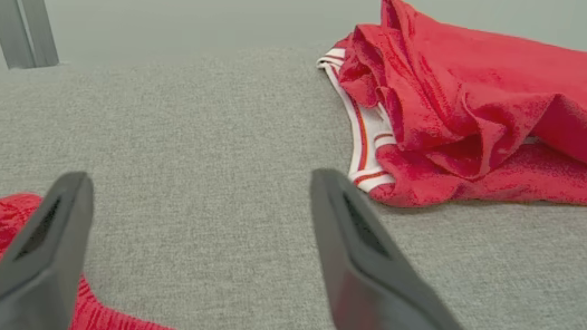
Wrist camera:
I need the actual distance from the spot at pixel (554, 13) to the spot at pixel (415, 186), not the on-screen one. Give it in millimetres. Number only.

646

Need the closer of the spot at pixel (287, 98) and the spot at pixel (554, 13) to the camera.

spot at pixel (287, 98)

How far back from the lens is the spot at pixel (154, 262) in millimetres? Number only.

256

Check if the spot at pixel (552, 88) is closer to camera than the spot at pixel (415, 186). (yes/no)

No.

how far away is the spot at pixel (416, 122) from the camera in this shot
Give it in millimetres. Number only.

298

